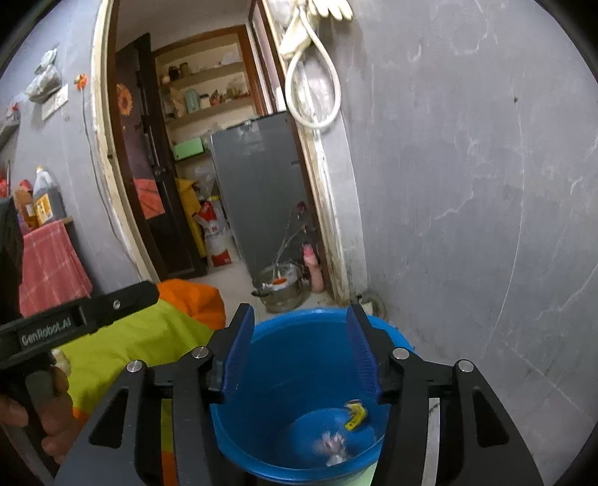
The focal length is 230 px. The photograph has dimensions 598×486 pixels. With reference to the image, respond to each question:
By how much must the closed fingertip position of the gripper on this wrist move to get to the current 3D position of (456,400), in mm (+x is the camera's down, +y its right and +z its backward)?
(16, 54, 78)

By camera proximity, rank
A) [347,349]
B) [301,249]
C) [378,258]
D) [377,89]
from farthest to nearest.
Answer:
[301,249] > [378,258] > [377,89] > [347,349]

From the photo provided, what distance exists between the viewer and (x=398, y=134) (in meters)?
0.469

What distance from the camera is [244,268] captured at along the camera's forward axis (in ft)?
5.037

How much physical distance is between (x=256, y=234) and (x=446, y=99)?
3.299ft

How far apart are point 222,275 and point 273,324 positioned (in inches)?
49.52

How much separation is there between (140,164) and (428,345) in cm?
181.6

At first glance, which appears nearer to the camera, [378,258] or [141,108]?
[378,258]

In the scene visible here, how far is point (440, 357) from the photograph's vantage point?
1.741 feet

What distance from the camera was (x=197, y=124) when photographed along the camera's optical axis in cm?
166.3

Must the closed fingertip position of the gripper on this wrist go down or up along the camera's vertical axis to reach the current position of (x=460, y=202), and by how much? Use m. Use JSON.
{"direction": "up", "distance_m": 0.130}

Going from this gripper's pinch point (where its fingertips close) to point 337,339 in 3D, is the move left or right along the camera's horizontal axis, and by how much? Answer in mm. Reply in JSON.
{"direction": "right", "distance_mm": 65}

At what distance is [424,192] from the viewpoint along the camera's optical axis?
46.3 centimetres

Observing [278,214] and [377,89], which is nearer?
[377,89]

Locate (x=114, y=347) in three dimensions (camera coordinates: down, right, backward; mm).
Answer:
(120, -223, -196)

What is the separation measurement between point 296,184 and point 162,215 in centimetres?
95.1

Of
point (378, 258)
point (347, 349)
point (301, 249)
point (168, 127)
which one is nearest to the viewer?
point (347, 349)

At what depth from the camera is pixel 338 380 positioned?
0.390 m

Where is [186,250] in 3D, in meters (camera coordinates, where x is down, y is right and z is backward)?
(0.010, -0.779, -1.495)

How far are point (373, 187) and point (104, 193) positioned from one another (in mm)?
918

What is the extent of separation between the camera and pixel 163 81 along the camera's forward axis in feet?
4.464

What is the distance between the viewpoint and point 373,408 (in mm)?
347

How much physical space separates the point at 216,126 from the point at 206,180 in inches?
22.28

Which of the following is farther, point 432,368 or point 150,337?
point 150,337

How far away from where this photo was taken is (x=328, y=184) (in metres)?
0.777

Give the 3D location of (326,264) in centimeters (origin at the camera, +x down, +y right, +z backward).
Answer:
(6.2, 12.4, -93.5)

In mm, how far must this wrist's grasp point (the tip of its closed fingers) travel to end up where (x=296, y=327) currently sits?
246
